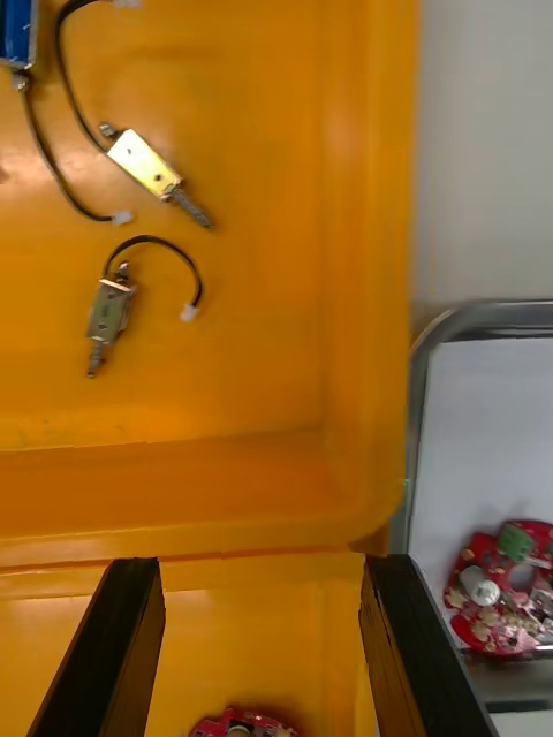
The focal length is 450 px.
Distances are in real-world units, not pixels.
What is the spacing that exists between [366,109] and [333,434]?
14.6 cm

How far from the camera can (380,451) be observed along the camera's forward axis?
178 mm

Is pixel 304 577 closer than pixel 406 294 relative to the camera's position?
No

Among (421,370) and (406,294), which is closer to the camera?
(406,294)

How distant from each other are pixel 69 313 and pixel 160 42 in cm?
12.7

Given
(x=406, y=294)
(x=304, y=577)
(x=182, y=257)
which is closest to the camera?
(x=406, y=294)

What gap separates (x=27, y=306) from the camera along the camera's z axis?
0.22m

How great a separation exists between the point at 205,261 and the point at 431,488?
0.18 meters

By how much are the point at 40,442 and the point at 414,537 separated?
0.715 feet

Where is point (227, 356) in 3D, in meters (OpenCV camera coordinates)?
(-0.019, 0.000, 0.231)

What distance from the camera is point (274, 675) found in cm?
29.5

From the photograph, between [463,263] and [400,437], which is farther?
[463,263]

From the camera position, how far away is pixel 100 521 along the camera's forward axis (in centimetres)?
18.6

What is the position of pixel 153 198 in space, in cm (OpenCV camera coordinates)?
(-5.1, -7.3, 20.7)

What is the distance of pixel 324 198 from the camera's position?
21.2cm

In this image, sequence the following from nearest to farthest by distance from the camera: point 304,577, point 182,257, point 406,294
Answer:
point 406,294
point 304,577
point 182,257

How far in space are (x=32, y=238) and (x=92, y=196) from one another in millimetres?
35

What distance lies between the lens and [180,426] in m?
0.24

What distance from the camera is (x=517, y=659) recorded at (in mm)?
292

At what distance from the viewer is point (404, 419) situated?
0.574 feet

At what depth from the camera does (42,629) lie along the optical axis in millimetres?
273

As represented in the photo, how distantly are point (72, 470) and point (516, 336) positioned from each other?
237 millimetres

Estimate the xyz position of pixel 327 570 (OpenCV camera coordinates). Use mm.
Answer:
(27, 92, 194)
